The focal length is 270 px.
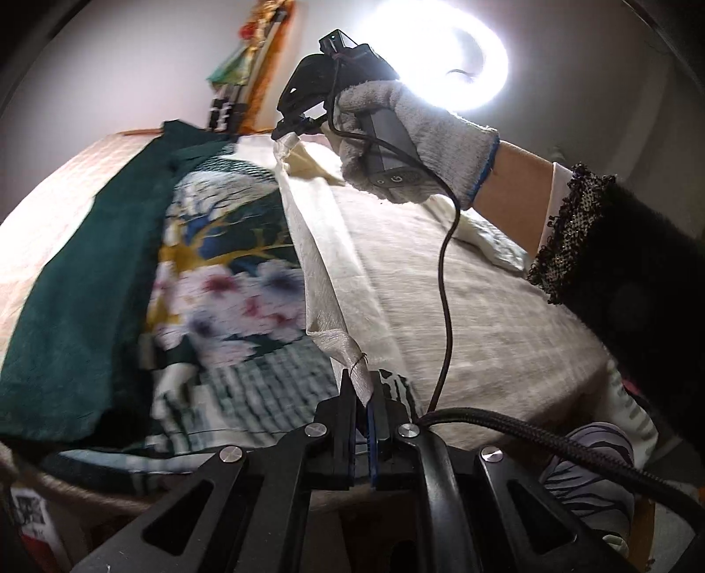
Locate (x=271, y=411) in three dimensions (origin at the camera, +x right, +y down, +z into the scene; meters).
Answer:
(-0.042, 0.057, 0.127)

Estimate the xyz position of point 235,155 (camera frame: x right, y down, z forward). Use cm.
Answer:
(-18.8, -23.4, 35.7)

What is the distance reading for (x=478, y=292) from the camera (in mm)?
319

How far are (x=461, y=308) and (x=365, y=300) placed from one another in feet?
0.40

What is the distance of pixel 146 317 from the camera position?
0.435 ft

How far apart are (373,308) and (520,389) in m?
0.17

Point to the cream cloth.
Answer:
(317, 247)

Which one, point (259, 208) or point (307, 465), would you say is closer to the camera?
point (307, 465)

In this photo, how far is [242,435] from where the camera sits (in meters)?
0.11

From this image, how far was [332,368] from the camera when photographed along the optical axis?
16.2 centimetres

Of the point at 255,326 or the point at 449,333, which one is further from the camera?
the point at 449,333

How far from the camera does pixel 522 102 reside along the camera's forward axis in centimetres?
51.6

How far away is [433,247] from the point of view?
0.35 meters

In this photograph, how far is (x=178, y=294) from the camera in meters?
0.15

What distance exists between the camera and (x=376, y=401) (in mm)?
96

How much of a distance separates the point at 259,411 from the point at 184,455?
0.156ft

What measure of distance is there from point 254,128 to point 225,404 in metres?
0.57

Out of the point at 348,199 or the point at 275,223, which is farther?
the point at 348,199
